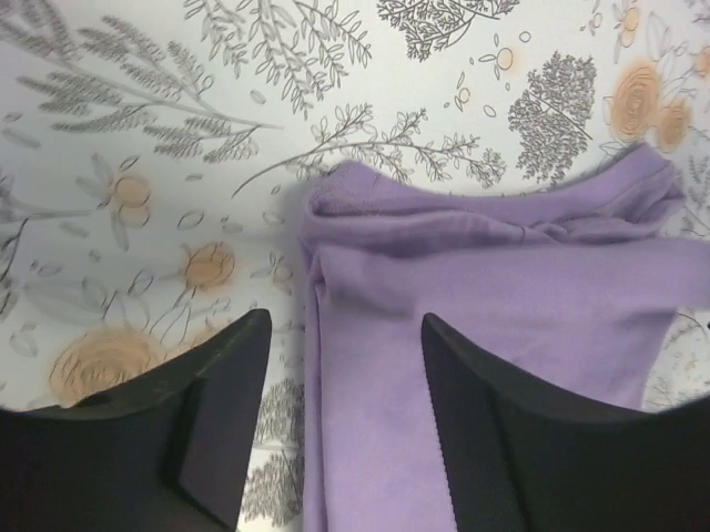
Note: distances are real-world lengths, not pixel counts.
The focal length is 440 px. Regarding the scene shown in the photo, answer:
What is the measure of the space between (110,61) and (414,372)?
16.2 cm

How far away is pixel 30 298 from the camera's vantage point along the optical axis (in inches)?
5.71

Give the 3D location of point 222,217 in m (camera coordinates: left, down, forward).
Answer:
(0.046, -0.020, 0.163)

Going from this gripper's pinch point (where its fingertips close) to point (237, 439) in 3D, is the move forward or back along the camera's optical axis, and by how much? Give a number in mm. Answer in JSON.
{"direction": "back", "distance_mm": 39}

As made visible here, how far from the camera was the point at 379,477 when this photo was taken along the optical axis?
215 mm

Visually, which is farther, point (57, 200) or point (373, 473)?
point (373, 473)

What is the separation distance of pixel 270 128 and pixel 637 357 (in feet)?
0.88

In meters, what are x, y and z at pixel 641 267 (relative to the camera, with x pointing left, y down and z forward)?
(-0.162, -0.001, 0.237)

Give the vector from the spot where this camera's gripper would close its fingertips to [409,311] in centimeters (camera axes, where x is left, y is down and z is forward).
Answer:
(-2.8, -0.1, 3.0)

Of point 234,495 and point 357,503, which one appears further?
point 357,503

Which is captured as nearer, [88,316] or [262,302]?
[88,316]

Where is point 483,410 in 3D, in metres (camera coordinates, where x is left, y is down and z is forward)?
(-0.025, 0.026, 0.079)

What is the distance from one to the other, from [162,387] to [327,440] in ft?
0.43

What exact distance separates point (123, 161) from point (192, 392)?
0.10 metres

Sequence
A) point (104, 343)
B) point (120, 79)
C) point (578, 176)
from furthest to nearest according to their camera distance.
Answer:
point (578, 176) > point (104, 343) > point (120, 79)

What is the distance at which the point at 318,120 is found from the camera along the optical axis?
16.6cm

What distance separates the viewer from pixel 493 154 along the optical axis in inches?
8.09

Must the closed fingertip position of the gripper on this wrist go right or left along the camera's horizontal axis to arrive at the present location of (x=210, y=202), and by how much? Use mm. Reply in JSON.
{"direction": "left", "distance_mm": 48}

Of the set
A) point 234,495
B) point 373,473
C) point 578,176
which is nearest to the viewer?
point 234,495

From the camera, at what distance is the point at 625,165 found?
0.24 meters

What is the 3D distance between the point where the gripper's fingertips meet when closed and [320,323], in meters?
0.02

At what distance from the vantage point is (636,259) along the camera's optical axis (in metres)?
0.23

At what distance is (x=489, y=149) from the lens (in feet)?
0.67

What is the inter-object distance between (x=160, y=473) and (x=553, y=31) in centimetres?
22.8

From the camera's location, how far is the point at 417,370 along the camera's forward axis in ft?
0.63

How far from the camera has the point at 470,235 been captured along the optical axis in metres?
0.20

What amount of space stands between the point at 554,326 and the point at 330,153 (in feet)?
0.50
